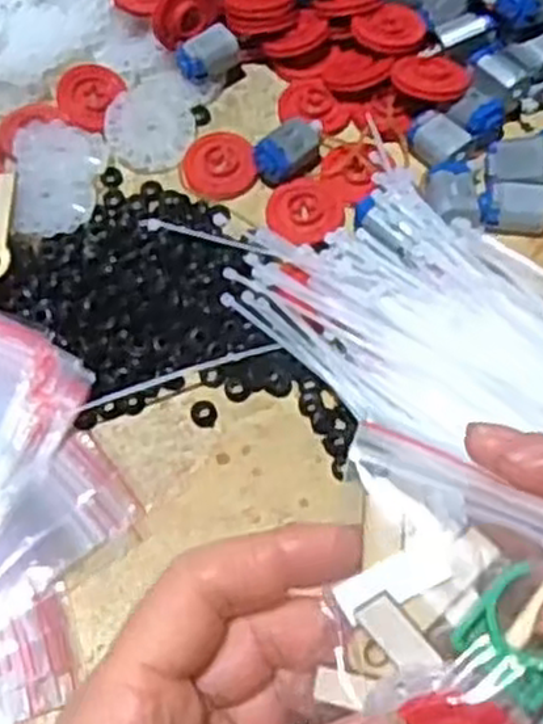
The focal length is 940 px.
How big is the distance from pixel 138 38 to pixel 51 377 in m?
0.175

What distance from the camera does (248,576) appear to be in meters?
0.236

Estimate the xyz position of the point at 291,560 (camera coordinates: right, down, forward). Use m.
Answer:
(0.005, 0.050, 0.236)

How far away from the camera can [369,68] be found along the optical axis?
418 millimetres

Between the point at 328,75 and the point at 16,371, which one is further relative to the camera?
the point at 328,75

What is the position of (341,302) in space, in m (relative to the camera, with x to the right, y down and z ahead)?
(0.027, -0.023, 0.361)

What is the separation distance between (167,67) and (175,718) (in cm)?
30.0

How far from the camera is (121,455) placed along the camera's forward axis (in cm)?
35.3

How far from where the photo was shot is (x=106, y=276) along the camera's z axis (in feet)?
1.211

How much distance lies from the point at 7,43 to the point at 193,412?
7.82 inches

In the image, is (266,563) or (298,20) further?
(298,20)

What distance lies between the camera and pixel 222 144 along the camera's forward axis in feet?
1.346

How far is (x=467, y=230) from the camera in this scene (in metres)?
0.380

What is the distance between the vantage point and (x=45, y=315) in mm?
361

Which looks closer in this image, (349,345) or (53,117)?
(349,345)

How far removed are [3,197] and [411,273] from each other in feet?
0.550

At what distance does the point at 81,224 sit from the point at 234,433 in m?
0.112

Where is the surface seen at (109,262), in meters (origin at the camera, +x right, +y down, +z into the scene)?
(-0.065, -0.040, 0.374)

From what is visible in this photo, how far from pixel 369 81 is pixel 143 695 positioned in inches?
11.57

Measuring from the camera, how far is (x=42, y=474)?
0.346 m

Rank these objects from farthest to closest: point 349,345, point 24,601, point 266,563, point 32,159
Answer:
point 32,159, point 349,345, point 24,601, point 266,563

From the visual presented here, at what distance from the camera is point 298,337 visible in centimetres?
35.8

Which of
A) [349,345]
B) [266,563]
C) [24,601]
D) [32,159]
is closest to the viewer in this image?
[266,563]
